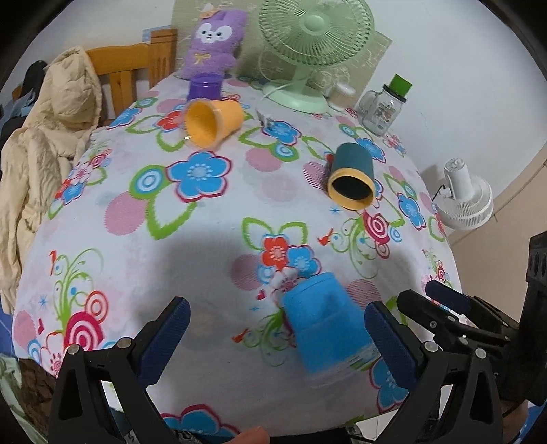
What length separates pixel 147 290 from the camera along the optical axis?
165mm

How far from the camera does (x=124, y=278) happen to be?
6.39 inches

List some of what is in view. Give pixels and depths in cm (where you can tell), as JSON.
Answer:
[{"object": "plush toy", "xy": [212, 38]}, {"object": "blue cup", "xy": [325, 324], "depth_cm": 14.2}, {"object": "white fan", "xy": [465, 202]}, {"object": "purple cup", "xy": [204, 87], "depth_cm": 24.3}, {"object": "green desk fan", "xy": [308, 51]}, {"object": "beige jacket", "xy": [44, 154]}]

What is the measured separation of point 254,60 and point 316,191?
46.5 centimetres

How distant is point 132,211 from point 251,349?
192 mm

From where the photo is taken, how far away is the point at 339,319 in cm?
14.1

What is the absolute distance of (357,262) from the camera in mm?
245

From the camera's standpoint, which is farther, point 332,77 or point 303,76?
point 332,77

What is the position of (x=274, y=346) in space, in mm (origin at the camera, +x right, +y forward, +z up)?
(-1, 174, -98)

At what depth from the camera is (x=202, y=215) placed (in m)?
0.220

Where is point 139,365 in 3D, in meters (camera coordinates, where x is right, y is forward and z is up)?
(-0.050, 0.055, -0.047)

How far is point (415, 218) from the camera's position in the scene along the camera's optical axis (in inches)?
13.23

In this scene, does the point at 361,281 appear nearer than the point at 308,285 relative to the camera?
No

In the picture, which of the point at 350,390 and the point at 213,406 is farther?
the point at 350,390

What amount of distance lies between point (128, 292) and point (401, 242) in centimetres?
36.2

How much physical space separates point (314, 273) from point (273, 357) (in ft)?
0.323

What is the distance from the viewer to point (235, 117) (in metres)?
0.262

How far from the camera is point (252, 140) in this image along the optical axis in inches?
12.04
